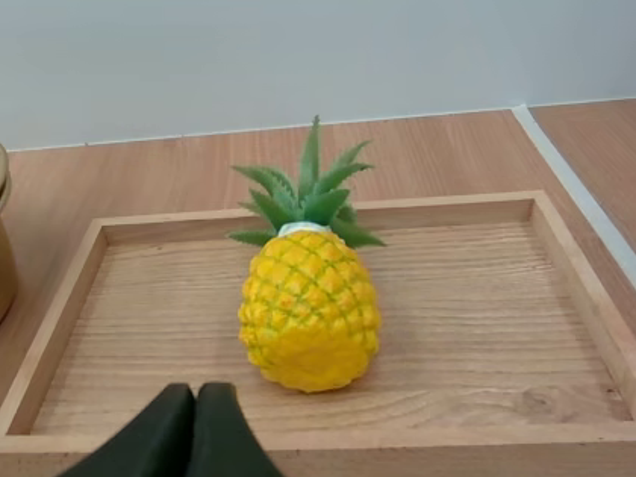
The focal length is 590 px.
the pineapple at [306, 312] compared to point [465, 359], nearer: pineapple at [306, 312]
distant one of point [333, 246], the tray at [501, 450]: point [333, 246]
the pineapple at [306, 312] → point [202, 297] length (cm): 9.8
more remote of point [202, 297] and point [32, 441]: point [202, 297]
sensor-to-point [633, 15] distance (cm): 43.6
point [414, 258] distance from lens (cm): 32.1
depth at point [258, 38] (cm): 43.1
